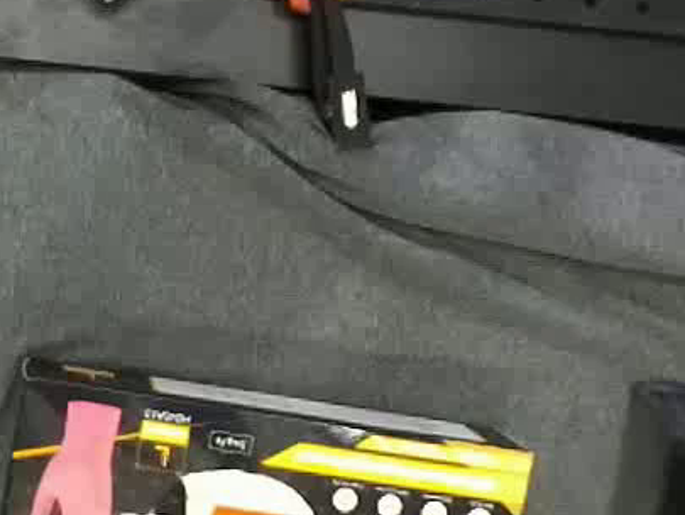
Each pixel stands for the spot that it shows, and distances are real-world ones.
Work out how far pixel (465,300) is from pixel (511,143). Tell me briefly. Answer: Approximately 8.2 centimeters.
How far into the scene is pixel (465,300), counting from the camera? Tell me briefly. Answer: 65.8 centimeters.
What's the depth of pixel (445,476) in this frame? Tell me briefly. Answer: Depth: 59.9 centimeters.
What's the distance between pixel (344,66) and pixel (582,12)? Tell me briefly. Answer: Looks like 12.8 centimeters.
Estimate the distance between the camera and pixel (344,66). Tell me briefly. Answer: Depth: 61.7 centimeters.
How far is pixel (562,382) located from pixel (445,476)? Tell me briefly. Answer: approx 10.3 centimeters
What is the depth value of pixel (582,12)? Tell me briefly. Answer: 66.3 centimeters from the camera.
